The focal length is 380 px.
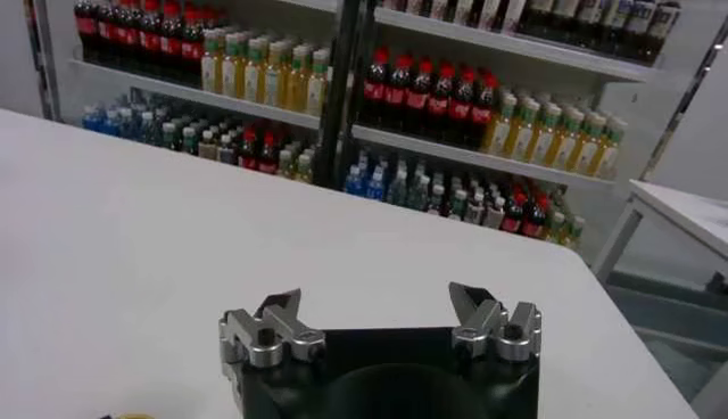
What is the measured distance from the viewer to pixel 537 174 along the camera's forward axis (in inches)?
49.06

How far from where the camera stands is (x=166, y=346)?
0.290 metres

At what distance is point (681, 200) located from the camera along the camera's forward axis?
99.7cm

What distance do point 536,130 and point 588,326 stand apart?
930 mm

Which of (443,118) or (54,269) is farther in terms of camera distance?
(443,118)

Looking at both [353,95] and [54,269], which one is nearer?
[54,269]

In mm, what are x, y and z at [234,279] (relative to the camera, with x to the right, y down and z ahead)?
(-132, 64, 371)

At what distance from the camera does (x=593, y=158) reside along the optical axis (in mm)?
1217

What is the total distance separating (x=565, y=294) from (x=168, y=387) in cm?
43.8

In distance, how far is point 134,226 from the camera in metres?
0.412

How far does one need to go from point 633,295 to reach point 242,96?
2.255m

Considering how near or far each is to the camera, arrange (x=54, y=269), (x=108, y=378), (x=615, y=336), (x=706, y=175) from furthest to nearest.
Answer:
1. (x=706, y=175)
2. (x=615, y=336)
3. (x=54, y=269)
4. (x=108, y=378)

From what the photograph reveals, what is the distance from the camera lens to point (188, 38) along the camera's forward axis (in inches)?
47.91

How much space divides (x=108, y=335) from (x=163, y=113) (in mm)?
1326

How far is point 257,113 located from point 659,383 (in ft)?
3.985

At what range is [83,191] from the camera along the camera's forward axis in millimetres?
449

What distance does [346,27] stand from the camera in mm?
1058

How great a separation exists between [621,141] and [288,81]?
110.2 cm

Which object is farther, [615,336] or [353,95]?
[353,95]

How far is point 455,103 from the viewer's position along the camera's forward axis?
1.210 metres

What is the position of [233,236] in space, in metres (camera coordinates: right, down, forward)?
(-0.156, 0.025, 0.436)

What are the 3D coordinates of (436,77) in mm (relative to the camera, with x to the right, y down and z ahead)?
(221, -443, 1227)

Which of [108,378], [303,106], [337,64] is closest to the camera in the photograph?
[108,378]
